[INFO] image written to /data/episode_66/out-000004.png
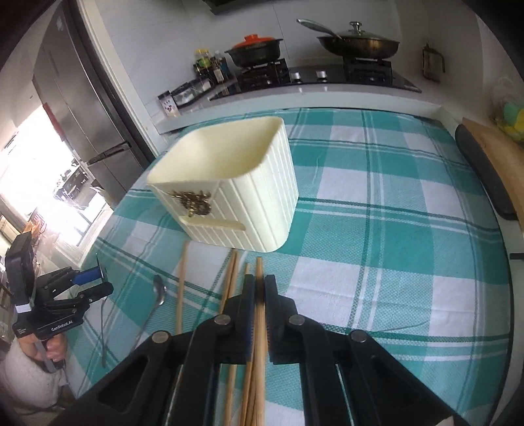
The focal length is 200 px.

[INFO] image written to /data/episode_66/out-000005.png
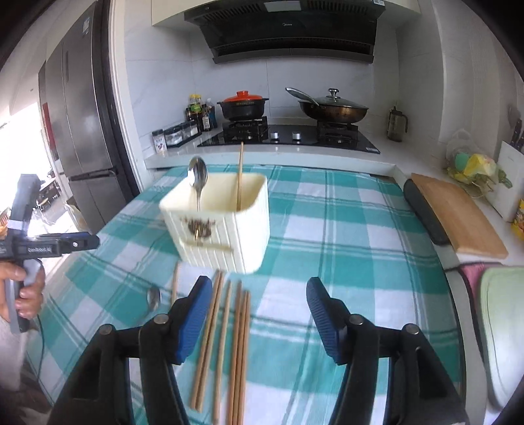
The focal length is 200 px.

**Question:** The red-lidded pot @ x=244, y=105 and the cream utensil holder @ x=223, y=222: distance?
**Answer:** 29.0 inches

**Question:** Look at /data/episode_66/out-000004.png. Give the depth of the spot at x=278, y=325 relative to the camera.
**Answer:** 3.1 inches

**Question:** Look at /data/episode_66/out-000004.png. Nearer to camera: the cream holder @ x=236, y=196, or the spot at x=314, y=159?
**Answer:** the cream holder @ x=236, y=196

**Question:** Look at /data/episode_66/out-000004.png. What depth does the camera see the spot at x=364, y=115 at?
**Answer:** 15.9 inches

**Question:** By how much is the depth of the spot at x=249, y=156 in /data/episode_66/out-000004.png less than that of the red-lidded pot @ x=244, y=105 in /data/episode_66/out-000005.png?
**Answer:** 20.0 inches

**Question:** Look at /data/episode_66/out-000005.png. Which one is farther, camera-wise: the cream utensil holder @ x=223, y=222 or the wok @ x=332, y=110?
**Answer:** the wok

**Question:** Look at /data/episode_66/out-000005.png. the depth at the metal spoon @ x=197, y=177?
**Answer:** 14.3 inches

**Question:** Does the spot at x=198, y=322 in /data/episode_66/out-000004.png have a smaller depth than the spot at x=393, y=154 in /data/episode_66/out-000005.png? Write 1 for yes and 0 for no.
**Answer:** 1

